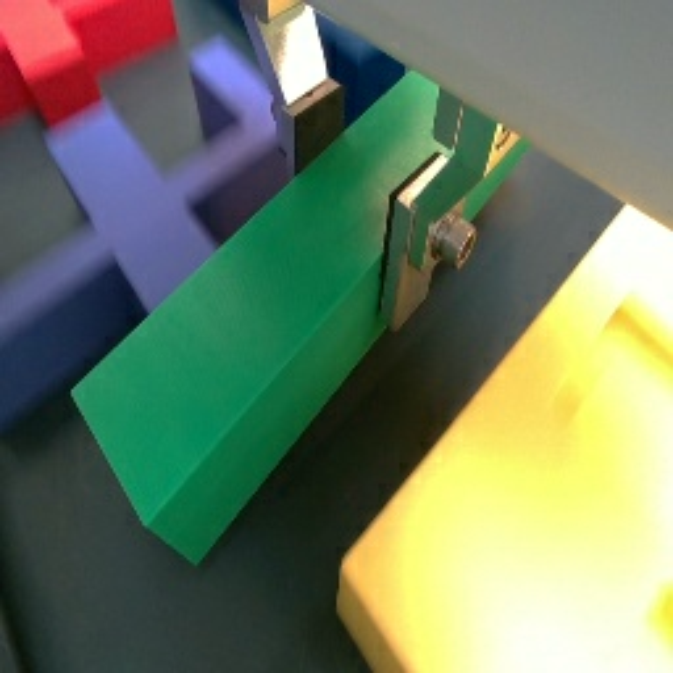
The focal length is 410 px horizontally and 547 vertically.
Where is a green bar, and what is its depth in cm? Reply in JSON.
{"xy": [264, 350], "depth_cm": 10.8}
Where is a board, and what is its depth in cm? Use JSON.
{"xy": [534, 500], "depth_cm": 9.2}
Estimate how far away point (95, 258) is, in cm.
15.3
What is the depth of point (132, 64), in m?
0.26
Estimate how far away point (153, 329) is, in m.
0.11
